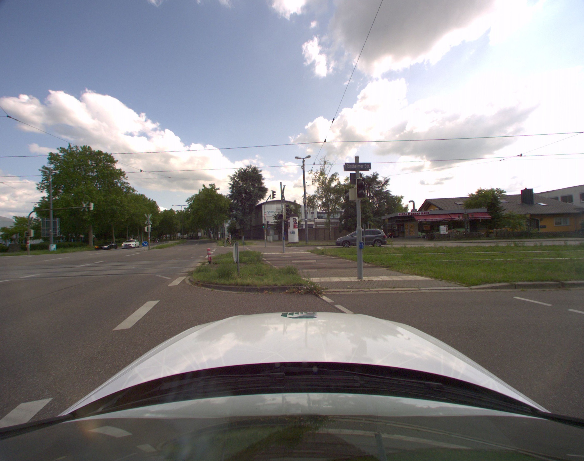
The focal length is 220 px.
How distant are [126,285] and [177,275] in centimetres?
176

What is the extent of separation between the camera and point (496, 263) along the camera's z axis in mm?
8219

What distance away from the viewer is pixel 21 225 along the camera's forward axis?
217 feet

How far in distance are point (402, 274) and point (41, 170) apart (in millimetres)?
46181

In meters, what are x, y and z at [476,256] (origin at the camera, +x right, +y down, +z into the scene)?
(9.20, 1.37, 11.14)

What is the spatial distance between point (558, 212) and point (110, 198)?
7120 centimetres

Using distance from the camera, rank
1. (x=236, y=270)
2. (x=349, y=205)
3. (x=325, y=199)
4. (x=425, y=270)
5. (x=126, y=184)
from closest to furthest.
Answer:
(x=236, y=270) → (x=425, y=270) → (x=349, y=205) → (x=325, y=199) → (x=126, y=184)

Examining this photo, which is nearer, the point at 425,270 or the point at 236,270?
the point at 236,270

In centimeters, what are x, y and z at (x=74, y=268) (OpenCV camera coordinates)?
(-1212, 210, 1194)

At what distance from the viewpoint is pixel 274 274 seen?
6742mm

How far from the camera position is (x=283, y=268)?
315 inches

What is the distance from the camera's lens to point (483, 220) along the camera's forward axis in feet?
104

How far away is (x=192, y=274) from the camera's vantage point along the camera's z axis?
26.7ft

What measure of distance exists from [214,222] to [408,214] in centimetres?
4407

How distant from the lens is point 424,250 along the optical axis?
1397 centimetres

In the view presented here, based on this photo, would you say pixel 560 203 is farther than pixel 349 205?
Yes

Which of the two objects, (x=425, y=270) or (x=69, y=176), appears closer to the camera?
(x=425, y=270)

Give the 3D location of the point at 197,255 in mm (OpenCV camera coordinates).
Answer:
(-7454, 1966, 16575)

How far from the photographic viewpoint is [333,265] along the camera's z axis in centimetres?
946

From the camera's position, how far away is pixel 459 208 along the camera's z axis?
37078 millimetres

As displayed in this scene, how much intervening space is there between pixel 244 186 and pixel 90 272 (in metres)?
41.4

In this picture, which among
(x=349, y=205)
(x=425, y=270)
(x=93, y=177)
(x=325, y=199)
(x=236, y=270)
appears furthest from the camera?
(x=93, y=177)

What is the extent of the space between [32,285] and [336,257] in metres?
12.2
